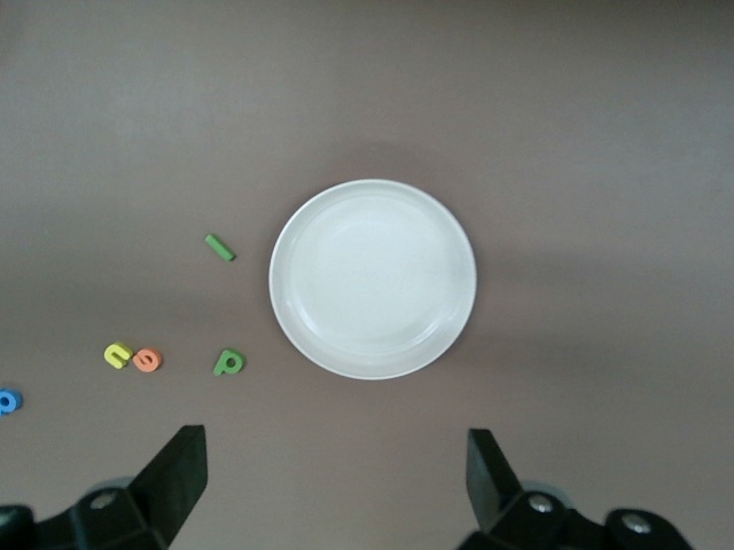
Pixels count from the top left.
Query: How broad is the plate? Measure in centimeters.
Result: Probably around 19.7 cm.
